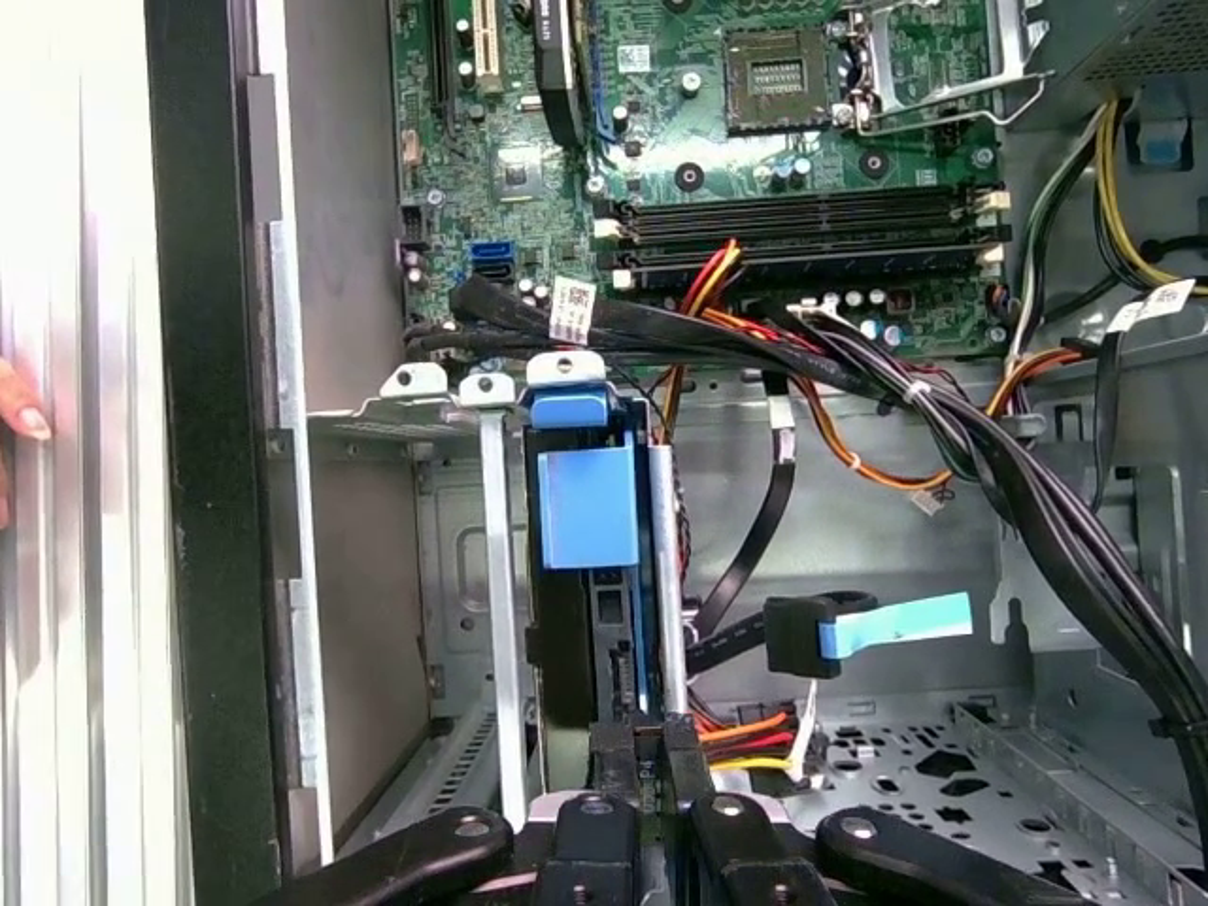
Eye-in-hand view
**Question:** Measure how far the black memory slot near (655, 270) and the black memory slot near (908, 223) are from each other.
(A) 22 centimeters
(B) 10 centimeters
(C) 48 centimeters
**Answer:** B

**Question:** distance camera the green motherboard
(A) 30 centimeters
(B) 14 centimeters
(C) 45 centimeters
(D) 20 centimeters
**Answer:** A

